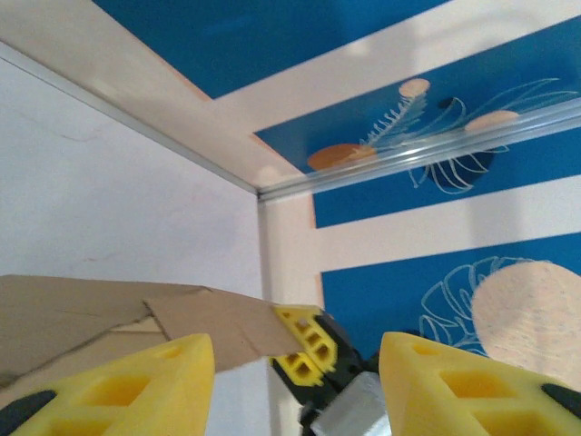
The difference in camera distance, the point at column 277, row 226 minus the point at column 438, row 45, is 44.7 cm.
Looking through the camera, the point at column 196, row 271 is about 66.4 cm away.
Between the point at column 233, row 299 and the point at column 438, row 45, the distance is 49.4 cm.
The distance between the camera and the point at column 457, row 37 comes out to 51.3 cm.
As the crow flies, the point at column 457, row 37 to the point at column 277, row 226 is 60.8 cm.
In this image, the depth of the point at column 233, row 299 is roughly 23.7 cm.
